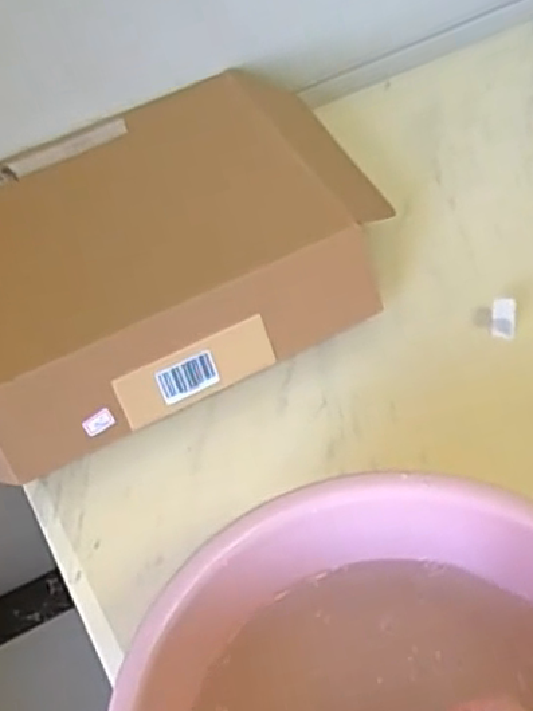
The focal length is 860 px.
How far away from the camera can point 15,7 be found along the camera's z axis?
737mm

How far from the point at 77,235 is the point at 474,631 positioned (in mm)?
448

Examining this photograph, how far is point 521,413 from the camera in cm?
73.6

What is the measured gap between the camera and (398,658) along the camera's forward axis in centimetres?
57.6

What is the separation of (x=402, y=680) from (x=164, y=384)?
0.305 meters

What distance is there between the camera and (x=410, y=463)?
716mm

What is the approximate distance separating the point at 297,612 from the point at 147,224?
35.4 centimetres

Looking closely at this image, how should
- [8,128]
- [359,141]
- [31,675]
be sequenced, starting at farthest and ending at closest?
1. [31,675]
2. [359,141]
3. [8,128]

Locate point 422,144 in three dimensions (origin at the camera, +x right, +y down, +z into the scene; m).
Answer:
(0.163, -0.219, 0.929)

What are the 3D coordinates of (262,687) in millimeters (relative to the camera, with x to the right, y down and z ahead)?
(-3, 225, 563)

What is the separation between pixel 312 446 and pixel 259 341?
0.100 metres

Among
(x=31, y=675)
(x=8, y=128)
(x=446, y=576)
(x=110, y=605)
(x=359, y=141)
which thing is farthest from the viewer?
(x=31, y=675)

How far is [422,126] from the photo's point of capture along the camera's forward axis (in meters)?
0.946

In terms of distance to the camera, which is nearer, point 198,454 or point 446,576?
point 446,576

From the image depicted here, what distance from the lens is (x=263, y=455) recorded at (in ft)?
2.375

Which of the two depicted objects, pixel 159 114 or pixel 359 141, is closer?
pixel 159 114

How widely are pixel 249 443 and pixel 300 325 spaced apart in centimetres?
11.2

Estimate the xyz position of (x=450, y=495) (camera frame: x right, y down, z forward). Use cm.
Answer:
(11.9, 9.1, 55.4)

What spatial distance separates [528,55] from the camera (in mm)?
997

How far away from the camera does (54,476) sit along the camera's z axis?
0.727 meters

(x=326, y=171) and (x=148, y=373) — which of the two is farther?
(x=326, y=171)

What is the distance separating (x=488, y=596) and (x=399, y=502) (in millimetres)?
98

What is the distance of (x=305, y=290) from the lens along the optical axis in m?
0.740
